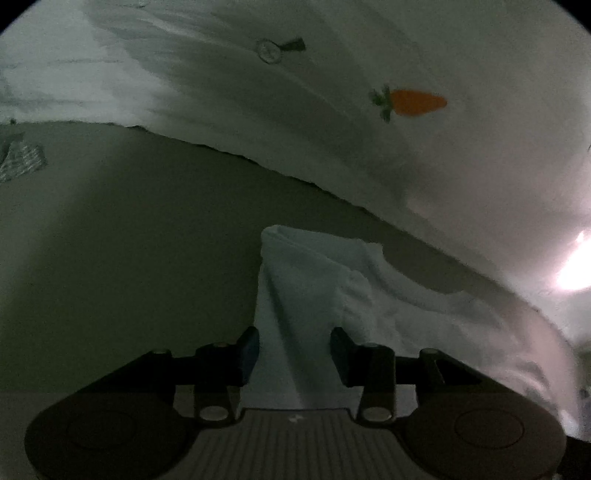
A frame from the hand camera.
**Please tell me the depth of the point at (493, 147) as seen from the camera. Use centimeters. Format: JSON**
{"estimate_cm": 22.7}

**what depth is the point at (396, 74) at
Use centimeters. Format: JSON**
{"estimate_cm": 20.8}

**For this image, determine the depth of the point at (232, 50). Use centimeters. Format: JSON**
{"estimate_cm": 22.6}

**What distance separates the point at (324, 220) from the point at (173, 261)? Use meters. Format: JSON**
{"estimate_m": 0.149}

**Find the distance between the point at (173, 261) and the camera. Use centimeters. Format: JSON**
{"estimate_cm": 19.1}

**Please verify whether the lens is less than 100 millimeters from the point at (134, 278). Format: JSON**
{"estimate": false}

